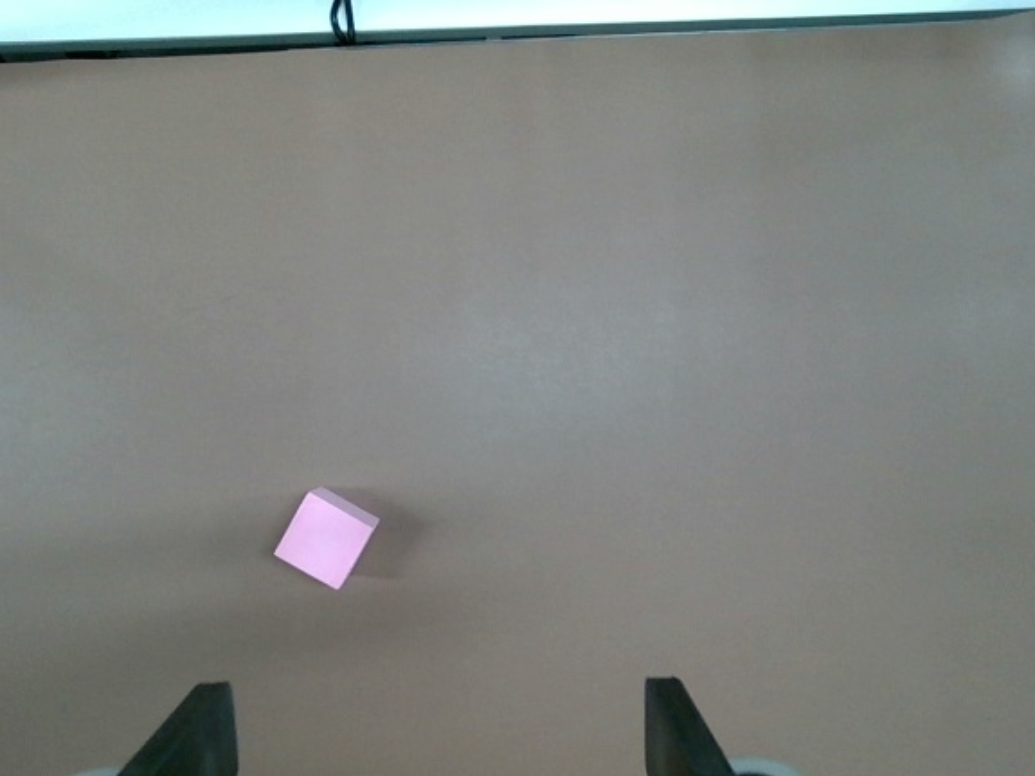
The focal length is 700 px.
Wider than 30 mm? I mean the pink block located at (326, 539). Yes
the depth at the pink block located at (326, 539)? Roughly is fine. 582 mm
